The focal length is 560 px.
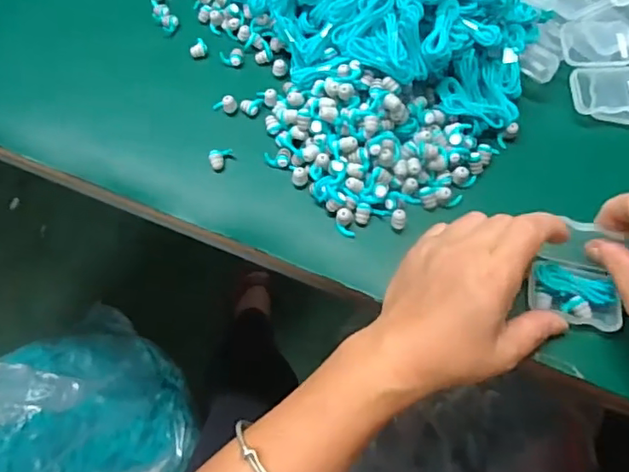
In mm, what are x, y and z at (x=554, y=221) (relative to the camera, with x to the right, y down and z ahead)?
(137, -11, 334)

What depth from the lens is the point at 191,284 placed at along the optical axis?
1.090 m

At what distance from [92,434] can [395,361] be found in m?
0.715

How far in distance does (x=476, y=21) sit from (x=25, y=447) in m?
0.830

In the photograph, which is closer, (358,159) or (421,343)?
(421,343)

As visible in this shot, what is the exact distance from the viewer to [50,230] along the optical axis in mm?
1151

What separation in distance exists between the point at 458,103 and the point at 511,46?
0.224 feet

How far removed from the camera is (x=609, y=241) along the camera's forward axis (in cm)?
35.8

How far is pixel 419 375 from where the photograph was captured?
32.2 centimetres

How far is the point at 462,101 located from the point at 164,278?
823 mm

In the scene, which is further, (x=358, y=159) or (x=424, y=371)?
(x=358, y=159)

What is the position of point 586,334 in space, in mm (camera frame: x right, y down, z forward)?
(169, 58, 374)

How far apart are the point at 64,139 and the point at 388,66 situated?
25.6 centimetres

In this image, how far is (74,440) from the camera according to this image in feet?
2.830

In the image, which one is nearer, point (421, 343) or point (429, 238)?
point (421, 343)

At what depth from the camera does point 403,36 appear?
37.5 cm

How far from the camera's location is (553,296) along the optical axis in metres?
0.373

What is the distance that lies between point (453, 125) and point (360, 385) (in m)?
0.198

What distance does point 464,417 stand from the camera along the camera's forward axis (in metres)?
0.896

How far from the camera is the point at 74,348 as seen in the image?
2.798 ft

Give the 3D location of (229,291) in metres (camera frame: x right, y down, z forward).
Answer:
(-0.162, 0.098, 1.051)
